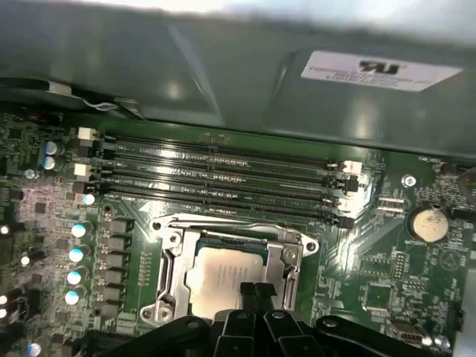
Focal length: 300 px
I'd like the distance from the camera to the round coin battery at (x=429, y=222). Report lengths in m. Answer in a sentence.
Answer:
The round coin battery at (x=429, y=222) has a depth from the camera of 0.172 m.
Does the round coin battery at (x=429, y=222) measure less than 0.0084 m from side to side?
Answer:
no
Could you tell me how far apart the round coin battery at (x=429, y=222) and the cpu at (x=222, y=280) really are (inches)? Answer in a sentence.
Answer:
The distance separating the round coin battery at (x=429, y=222) and the cpu at (x=222, y=280) is roughly 5.0 in.
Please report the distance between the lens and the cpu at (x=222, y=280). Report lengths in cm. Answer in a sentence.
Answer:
The camera sees the cpu at (x=222, y=280) at a depth of 17.6 cm.
